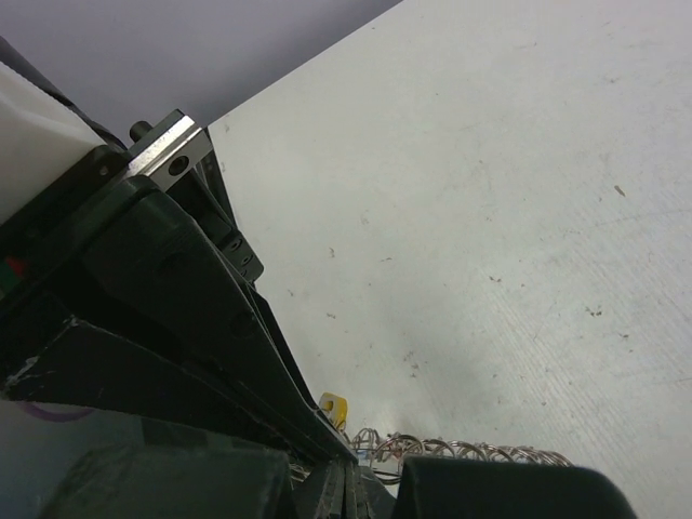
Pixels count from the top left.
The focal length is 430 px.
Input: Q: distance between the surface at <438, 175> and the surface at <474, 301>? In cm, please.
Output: approximately 12.0 centimeters
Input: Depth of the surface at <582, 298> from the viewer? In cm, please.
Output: approximately 31.5 centimeters
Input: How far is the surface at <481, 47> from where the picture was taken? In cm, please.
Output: approximately 41.0 centimeters
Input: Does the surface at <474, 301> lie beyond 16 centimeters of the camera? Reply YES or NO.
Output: YES
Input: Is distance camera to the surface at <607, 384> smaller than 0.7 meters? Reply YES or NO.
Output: YES
